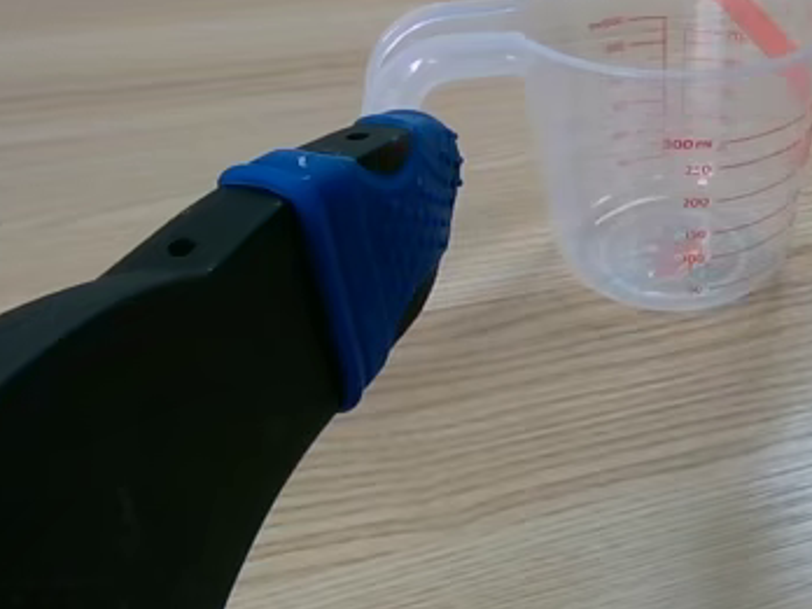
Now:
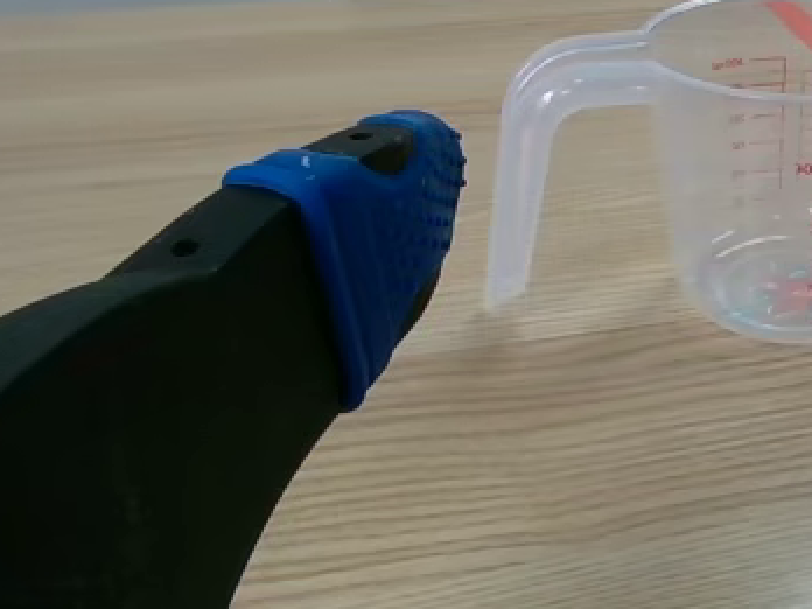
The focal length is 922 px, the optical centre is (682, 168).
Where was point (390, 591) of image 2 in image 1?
[253, 590]
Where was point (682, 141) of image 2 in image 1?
[550, 114]
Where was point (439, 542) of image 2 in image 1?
[305, 535]
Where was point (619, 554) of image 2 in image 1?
[489, 538]
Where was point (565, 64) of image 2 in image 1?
[429, 32]
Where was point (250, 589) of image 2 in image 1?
hidden
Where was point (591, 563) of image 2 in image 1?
[461, 549]
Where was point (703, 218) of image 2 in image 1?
[576, 190]
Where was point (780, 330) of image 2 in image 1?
[659, 297]
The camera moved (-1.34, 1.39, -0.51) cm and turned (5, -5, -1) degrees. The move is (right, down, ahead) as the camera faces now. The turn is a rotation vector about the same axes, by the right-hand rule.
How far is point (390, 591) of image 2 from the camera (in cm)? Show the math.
Match in image 1: (253, 590)
Lens distortion: small
Corrected for the turn = (253, 590) rotated by (-5, 5, 1) degrees = (323, 667)
Shift in y = 667 − 591 = 76 px
Pixels from centre = 667 − 168 = 499 px
Depth = (focal length × move down − pixels from centre × move ahead) ÷ shift = (922 × 1.39 − 499 × (-0.51)) ÷ 76 = (1281.58 − (-254.49)) ÷ 76 = 1536.07 ÷ 76 = 20.2 cm
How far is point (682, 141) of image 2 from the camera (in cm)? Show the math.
Match in image 1: (550, 114)
Lens distortion: small
Corrected for the turn = (550, 114) rotated by (-5, 5, 1) degrees = (632, 193)
Shift in y = 193 − 141 = 52 px
Pixels from centre = 193 − 168 = 25 px
Depth = (focal length × move down − pixels from centre × move ahead) ÷ shift = (922 × 1.39 − 25 × (-0.51)) ÷ 52 = (1281.58 − (-12.75)) ÷ 52 = 1294.33 ÷ 52 = 24.9 cm
